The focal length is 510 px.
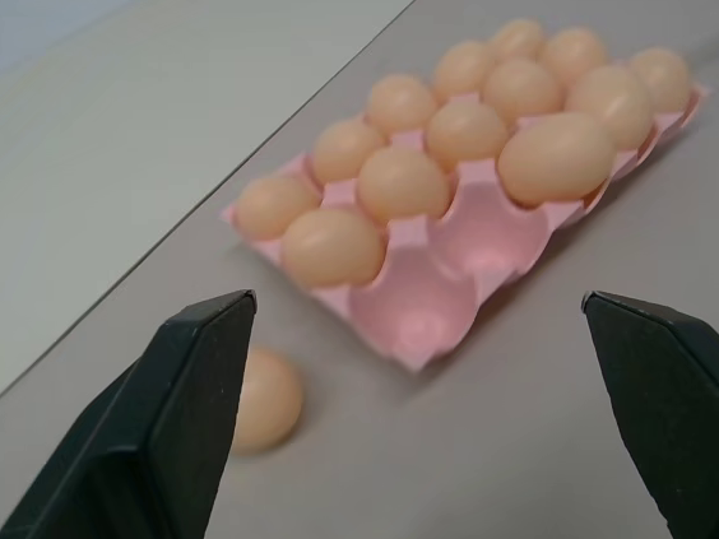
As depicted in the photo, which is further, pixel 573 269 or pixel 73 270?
pixel 73 270

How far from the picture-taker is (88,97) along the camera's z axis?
17.25 inches

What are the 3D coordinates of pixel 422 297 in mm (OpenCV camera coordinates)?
(26, 12, 207)

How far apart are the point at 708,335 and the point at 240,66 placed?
42.8 cm

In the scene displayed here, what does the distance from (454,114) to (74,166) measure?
0.898ft

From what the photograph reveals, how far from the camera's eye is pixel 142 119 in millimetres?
390

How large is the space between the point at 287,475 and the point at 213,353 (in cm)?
11.8

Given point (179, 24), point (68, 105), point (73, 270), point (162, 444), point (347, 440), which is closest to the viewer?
point (162, 444)

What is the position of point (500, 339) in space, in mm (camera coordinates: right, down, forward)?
(58, 29, 204)

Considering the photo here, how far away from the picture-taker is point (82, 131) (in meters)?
0.393

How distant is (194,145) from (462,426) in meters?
0.266

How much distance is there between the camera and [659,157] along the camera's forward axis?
0.864 feet

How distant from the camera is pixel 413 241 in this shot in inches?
8.06

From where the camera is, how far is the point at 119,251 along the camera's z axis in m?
0.281

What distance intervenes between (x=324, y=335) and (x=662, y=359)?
0.159 m

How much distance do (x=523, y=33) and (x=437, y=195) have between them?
146 mm

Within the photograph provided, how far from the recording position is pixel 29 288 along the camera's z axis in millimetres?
272

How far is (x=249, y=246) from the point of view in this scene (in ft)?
0.881

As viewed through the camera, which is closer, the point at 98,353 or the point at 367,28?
the point at 98,353

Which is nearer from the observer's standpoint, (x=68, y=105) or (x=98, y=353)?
(x=98, y=353)

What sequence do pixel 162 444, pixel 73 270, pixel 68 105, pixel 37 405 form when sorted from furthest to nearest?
1. pixel 68 105
2. pixel 73 270
3. pixel 37 405
4. pixel 162 444

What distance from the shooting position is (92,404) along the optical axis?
0.066m

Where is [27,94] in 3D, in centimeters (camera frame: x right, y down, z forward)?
(-30.5, -16.1, 46.6)
